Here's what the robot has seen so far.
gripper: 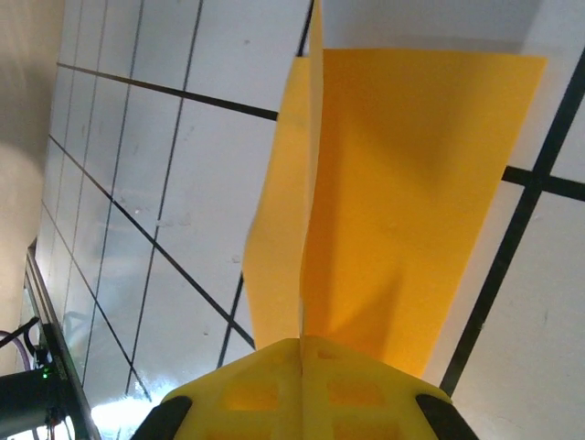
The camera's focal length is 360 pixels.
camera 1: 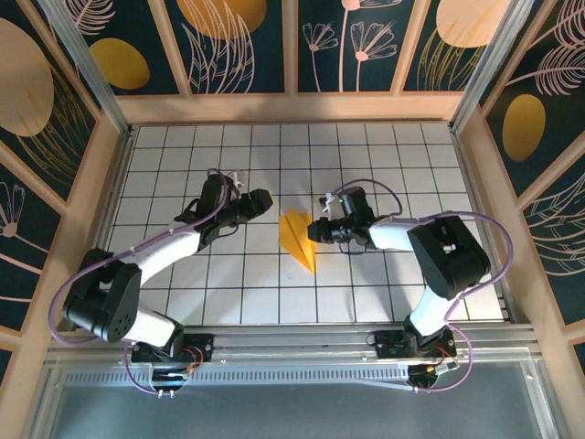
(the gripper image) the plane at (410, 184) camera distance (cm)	11.1
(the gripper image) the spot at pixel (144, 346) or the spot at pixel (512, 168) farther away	spot at pixel (144, 346)
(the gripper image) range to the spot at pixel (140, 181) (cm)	26.9
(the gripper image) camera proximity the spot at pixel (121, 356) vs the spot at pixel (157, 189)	spot at pixel (157, 189)
